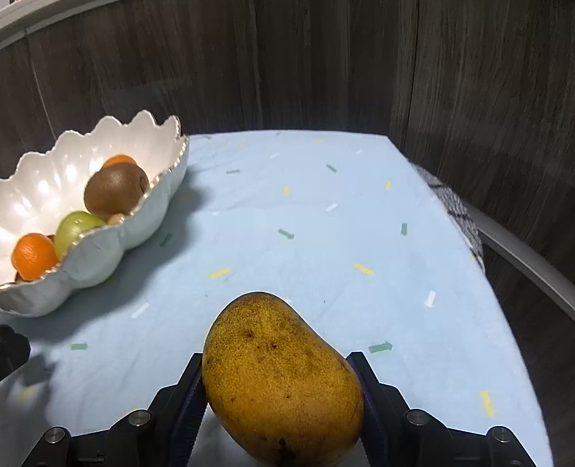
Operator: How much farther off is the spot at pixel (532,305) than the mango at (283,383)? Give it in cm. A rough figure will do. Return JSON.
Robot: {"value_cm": 22}
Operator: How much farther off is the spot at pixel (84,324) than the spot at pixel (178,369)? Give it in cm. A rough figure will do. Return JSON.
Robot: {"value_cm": 2}
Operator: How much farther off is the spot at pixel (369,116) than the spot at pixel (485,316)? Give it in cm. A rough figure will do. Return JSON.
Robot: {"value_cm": 27}
